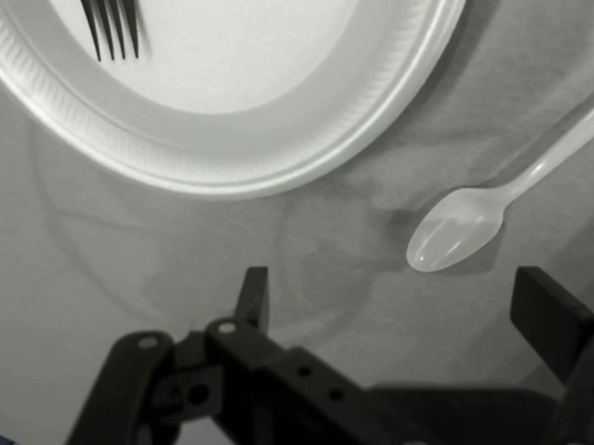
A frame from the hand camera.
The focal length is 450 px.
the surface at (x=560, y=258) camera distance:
0.213 m.
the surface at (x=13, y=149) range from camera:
0.270 m.
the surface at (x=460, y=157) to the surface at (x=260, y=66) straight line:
0.097 m.
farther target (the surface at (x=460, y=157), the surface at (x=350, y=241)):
The surface at (x=350, y=241).
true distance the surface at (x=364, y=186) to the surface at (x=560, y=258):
0.097 m.
